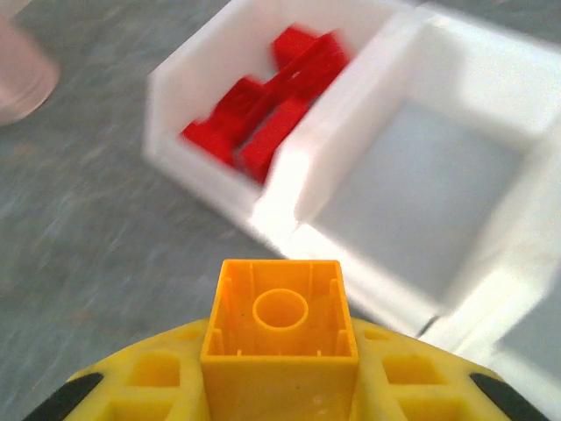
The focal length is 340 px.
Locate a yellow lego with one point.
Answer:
(280, 324)

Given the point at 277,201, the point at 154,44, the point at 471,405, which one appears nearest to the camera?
the point at 471,405

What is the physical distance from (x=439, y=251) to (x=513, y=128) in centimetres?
10.4

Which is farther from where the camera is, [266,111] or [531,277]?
[266,111]

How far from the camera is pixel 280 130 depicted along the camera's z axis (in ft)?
0.822

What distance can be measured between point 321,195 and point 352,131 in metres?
0.048

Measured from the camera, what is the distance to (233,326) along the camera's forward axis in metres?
0.087

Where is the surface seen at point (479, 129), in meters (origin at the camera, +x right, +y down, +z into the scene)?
(0.150, -0.060, 0.261)

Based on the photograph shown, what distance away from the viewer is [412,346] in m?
0.074

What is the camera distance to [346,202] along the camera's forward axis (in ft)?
0.838

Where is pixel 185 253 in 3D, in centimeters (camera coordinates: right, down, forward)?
(-7.4, 3.5, 25.7)

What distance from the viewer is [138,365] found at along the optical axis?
6.7 centimetres

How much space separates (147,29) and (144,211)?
22.4cm

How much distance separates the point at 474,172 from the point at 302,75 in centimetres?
14.7

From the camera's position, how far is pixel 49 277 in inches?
10.33

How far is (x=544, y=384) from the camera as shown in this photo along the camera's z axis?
0.159 m

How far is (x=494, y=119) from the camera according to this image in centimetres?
24.7

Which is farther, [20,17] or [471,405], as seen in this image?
[20,17]
